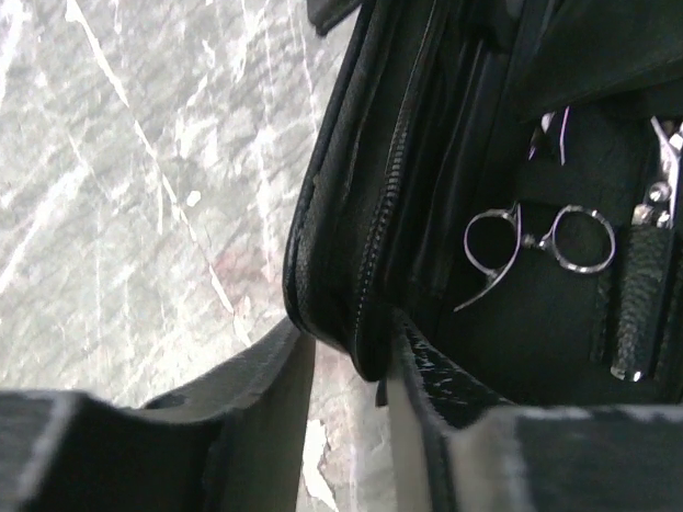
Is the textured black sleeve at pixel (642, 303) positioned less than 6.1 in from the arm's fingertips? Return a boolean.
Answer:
True
